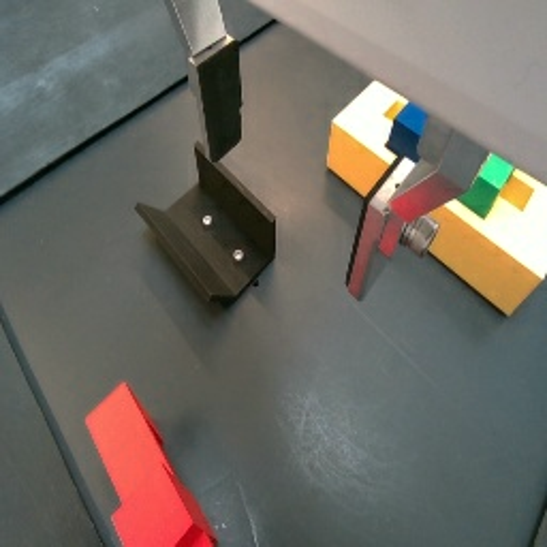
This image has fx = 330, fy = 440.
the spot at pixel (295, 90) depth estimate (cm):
48.7
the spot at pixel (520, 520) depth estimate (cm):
25.4
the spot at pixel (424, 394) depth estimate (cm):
29.6
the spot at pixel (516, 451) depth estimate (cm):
27.5
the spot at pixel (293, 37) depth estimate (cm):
55.1
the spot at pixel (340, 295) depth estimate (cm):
34.0
